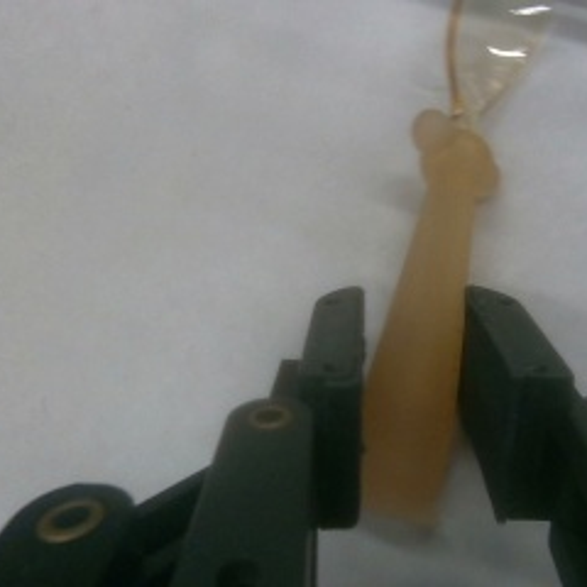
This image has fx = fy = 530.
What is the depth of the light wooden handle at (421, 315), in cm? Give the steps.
Physical size ≈ 1.2 cm
Endpoints: (389, 310), (461, 323)
Size in pixels = √((461 − 389)² + (323 − 310)²) = 73 px
Distance = focal length × physical size / size in pixels = 530 × 1.2 / 73 = 8.7 cm
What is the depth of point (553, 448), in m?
0.068
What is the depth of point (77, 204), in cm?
13.2
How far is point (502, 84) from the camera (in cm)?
13.6
